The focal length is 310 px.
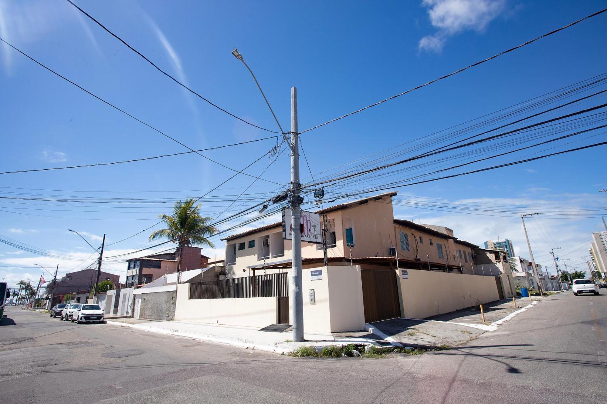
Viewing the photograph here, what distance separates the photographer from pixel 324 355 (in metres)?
8.85

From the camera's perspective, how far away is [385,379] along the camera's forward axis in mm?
5996

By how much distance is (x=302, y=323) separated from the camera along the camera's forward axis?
10.2m

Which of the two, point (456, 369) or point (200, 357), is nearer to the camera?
point (456, 369)

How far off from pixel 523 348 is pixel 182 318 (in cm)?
1977

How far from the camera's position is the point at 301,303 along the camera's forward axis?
33.9 feet

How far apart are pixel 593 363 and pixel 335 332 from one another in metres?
7.27

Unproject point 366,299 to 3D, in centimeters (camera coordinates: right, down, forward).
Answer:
(267, 414, 1308)

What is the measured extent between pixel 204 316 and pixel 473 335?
14790 mm

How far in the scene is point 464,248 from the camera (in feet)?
117

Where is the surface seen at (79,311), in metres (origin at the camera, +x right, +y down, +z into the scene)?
(-17.76, 8.70, 24.52)

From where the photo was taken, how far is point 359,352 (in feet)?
29.4

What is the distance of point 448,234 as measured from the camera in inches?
1454

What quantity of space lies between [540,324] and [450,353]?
25.0 feet

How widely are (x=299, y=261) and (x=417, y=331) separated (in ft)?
17.4

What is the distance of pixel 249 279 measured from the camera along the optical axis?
16469 millimetres

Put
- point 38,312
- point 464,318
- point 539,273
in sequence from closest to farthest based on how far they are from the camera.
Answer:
point 464,318, point 38,312, point 539,273

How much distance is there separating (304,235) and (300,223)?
0.52 meters

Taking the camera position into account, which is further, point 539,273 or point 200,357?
point 539,273

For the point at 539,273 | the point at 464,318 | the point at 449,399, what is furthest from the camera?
the point at 539,273

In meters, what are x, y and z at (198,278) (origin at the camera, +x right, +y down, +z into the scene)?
(-9.21, 6.67, 27.11)

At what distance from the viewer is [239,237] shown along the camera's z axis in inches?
1104
